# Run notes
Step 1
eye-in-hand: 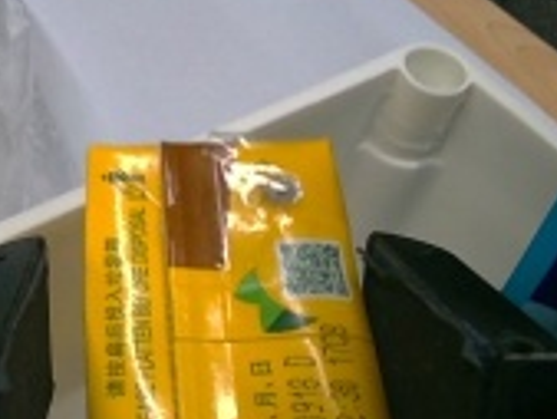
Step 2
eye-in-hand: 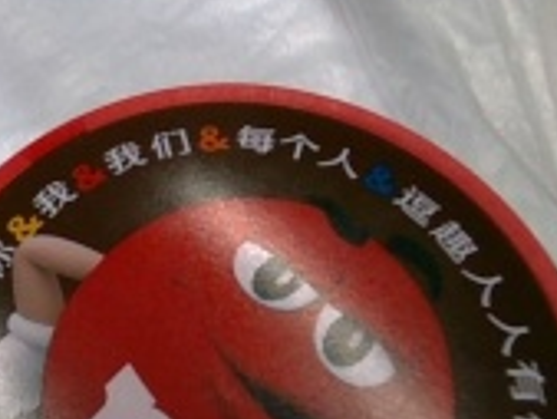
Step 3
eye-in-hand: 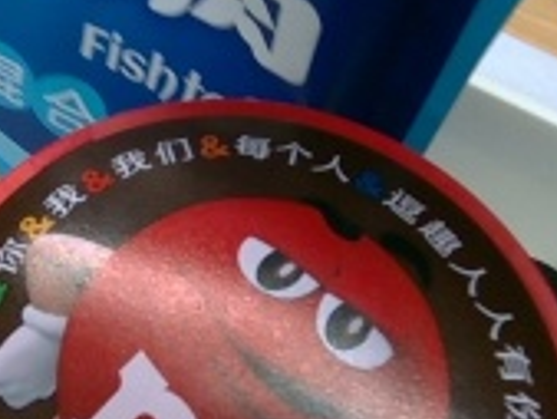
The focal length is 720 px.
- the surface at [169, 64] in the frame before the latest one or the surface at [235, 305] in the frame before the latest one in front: The surface at [235, 305] in the frame before the latest one.
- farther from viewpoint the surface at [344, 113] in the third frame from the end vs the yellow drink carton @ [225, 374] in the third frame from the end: The surface at [344, 113] in the third frame from the end.
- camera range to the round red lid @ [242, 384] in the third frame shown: 3 inches.
